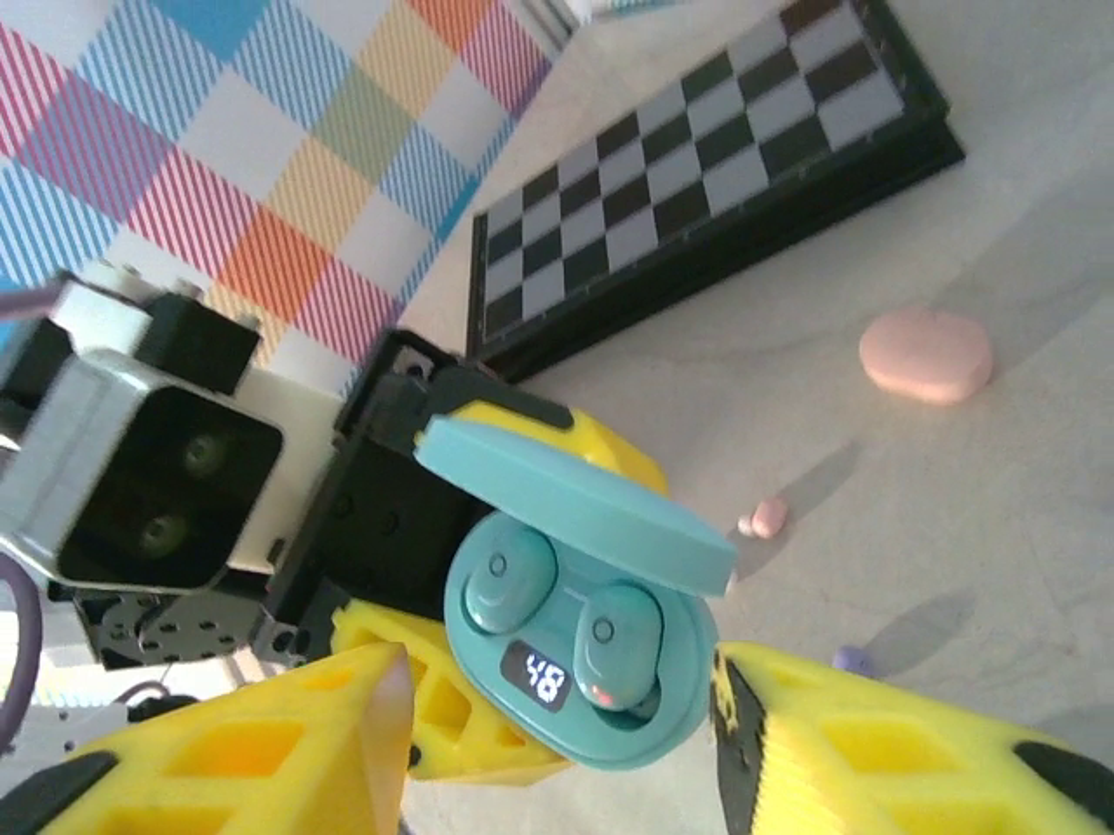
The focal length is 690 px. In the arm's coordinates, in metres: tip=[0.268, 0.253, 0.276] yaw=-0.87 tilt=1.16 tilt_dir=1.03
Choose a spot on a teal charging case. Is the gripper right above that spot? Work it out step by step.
Teal charging case: pixel (523, 688)
Spot straight below the gripper: (675, 716)
Error right in the picture ≈ -0.029 m
Error up in the picture ≈ 0.007 m
Picture right, in the arm's axes = (cos(yaw), sin(yaw)) = (cos(-0.87), sin(-0.87)) = (0.645, -0.764)
Picture up, in the arm's axes = (-sin(yaw), cos(yaw)) = (0.764, 0.645)
Move = error right * picture right + error up * picture up = -0.029 * (0.645, -0.764) + 0.007 * (0.764, 0.645) = (-0.013, 0.027) m
New position = tip + move = (0.268, 0.253) + (-0.013, 0.027) = (0.255, 0.280) m
Length of the move = sqrt((-0.013)^2 + 0.027^2) = 0.030 m
Lined up (within 0.02 m)? 0.030 >= 0.02, so no
